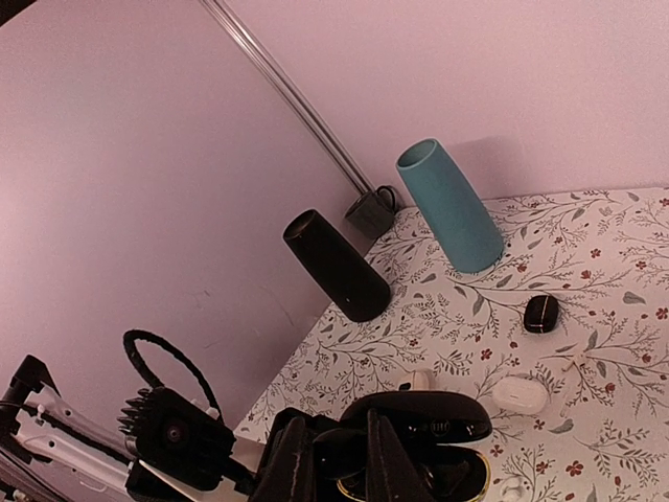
**Question:** Camera distance of the open case @ (433, 415)?
**Answer:** About 104 mm.

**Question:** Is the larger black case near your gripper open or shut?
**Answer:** It is open.

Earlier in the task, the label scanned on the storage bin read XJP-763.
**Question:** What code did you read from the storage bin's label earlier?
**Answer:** The storage bin's label read XJP-763.

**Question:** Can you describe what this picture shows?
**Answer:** A black gripper reaches over a table with a floral-patterned surface, where a black case, two tall cylindrical vessels, a dark mug and a few small items sit near a pale wall.

**Question:** Looking at this photo, what's the depth of the small dark mug @ (372, 211)?
**Answer:** The small dark mug @ (372, 211) sits about 824 mm away.

**Question:** Need depth of the smaller black case @ (541, 314) from the camera.
**Answer:** Maybe 384 mm.

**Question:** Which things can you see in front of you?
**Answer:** I can see a teal vase-like vessel, a black cylinder, a dark mug, a larger black case, a small black case, some small white items and a floral-patterned surface.

**Question:** Quick one: the teal vase @ (451, 207) nearer the lens than the black cylinder @ (338, 266)?
**Answer:** yes

